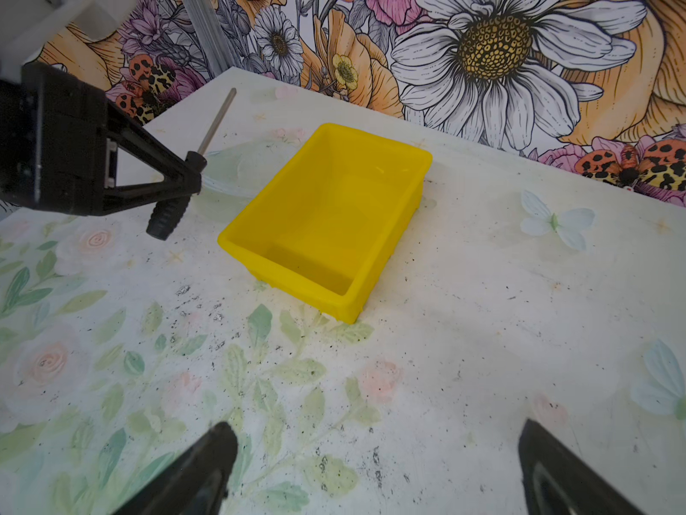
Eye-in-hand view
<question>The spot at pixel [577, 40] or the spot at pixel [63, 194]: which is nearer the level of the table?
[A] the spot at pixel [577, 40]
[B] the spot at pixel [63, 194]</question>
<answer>[A] the spot at pixel [577, 40]</answer>
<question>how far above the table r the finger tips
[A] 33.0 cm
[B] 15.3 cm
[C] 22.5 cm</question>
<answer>[C] 22.5 cm</answer>
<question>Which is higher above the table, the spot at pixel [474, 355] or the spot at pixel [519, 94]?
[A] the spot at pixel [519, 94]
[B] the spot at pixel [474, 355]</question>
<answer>[A] the spot at pixel [519, 94]</answer>
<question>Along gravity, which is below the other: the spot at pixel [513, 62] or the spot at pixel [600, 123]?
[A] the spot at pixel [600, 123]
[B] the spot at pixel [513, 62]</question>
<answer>[A] the spot at pixel [600, 123]</answer>
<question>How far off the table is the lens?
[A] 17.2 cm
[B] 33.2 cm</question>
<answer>[B] 33.2 cm</answer>
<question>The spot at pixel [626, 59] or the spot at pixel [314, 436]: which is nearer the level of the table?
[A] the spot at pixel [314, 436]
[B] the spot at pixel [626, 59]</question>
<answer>[A] the spot at pixel [314, 436]</answer>
